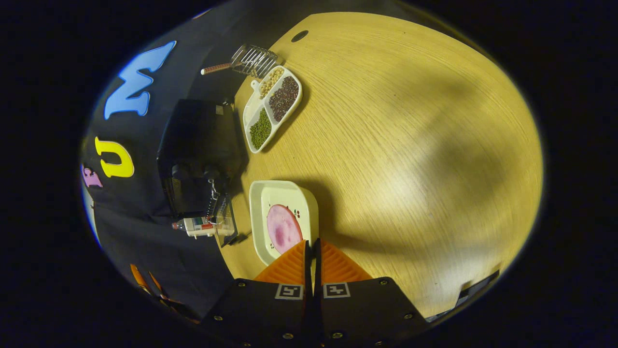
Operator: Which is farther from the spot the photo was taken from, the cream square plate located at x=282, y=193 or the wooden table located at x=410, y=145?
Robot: The cream square plate.
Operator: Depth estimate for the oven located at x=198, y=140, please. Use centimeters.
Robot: 24.0 centimeters.
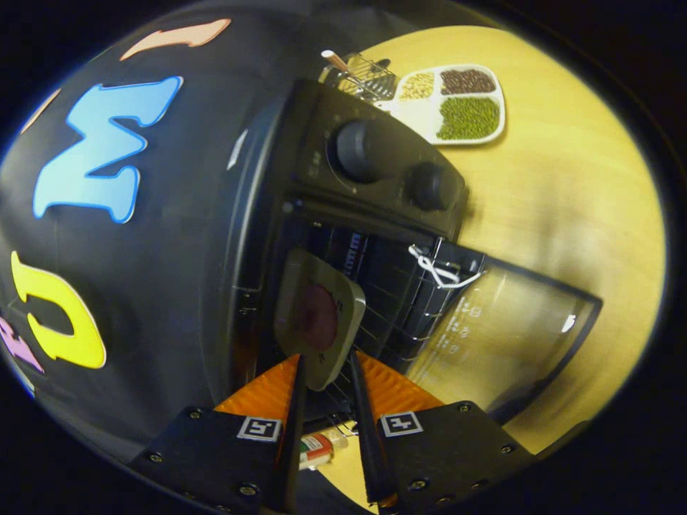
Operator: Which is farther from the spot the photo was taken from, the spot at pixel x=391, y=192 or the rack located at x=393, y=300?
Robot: The rack located at x=393, y=300.
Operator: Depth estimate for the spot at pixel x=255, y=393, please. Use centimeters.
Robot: 9.1 centimeters.
